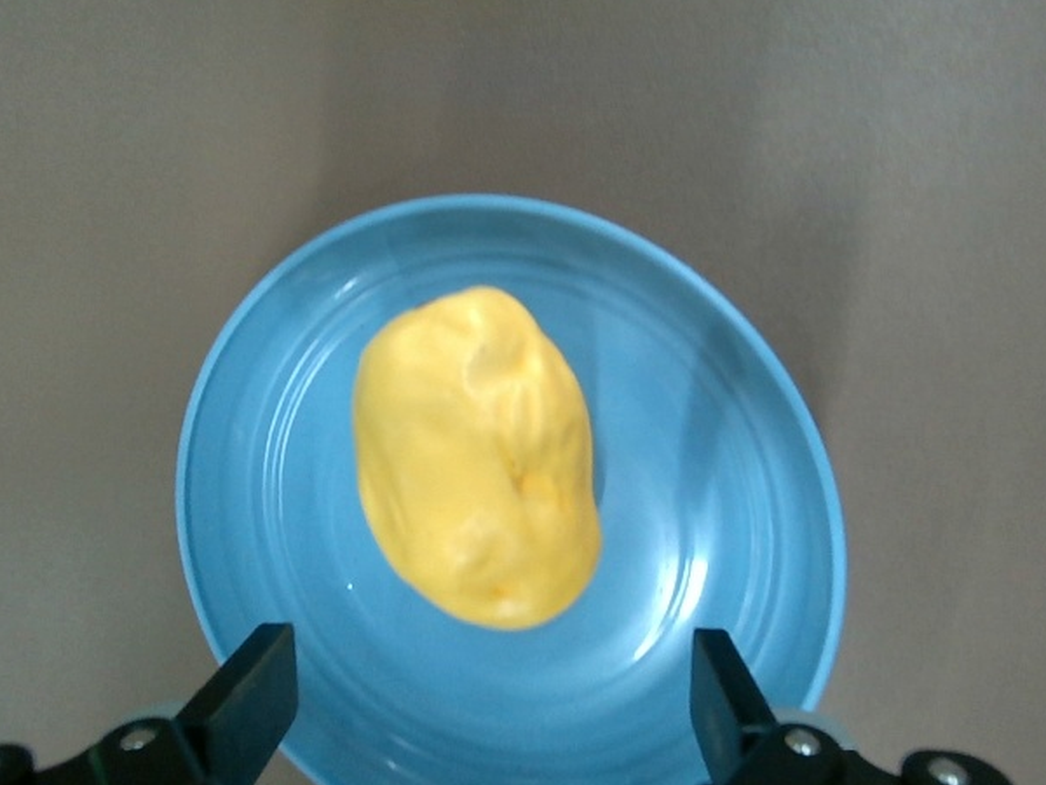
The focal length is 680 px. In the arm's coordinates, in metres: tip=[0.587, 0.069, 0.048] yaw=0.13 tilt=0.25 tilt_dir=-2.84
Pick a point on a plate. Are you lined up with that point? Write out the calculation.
Plate: at (433, 712)
Going straight down, the gripper lands at: (509, 627)
Offset right in the picture ≈ -0.037 m
Offset up in the picture ≈ -0.051 m
Picture right, in the arm's axes = (cos(yaw), sin(yaw)) = (cos(0.13), sin(0.13)) = (0.992, 0.130)
Picture up, in the arm's axes = (-sin(yaw), cos(yaw)) = (-0.130, 0.992)
Move = offset right × picture right + offset up × picture up = -0.037 × (0.992, 0.130) + (-0.051) × (-0.130, 0.992) = (-0.030, -0.055) m
New position = tip + move = (0.587, 0.069) + (-0.030, -0.055) = (0.557, 0.014) m
Length of the move = √((-0.030)² + (-0.055)²) = 0.063 m
Lined up (within 0.02 m)? 0.063 ≥ 0.02, so no
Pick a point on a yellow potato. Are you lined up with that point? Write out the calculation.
Yellow potato: at (473, 428)
Going straight down, the gripper lands at: (509, 627)
Offset right in the picture ≈ -0.005 m
Offset up in the picture ≈ 0.053 m
Picture right, in the arm's axes = (cos(yaw), sin(yaw)) = (cos(0.13), sin(0.13)) = (0.992, 0.130)
Picture up, in the arm's axes = (-sin(yaw), cos(yaw)) = (-0.130, 0.992)
Move = offset right × picture right + offset up × picture up = -0.005 × (0.992, 0.130) + 0.053 × (-0.130, 0.992) = (-0.012, 0.052) m
New position = tip + move = (0.587, 0.069) + (-0.012, 0.052) = (0.575, 0.121) m
Length of the move = √((-0.012)² + 0.052²) = 0.053 m
Lined up (within 0.02 m)? 0.053 ≥ 0.02, so no
